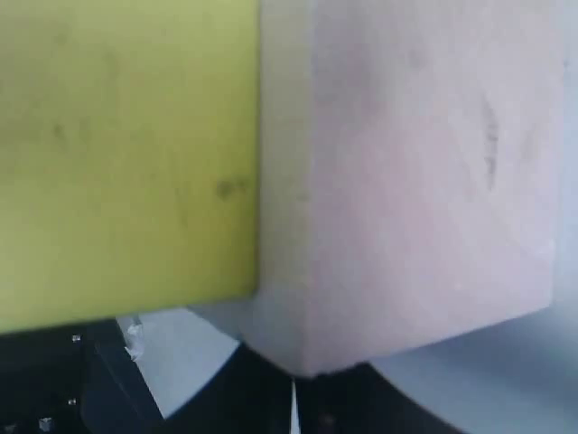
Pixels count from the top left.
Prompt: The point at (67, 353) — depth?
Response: Around 0.413 metres.

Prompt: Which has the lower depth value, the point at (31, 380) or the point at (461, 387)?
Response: The point at (461, 387).

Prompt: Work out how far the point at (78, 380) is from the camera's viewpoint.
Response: Around 0.422 metres.

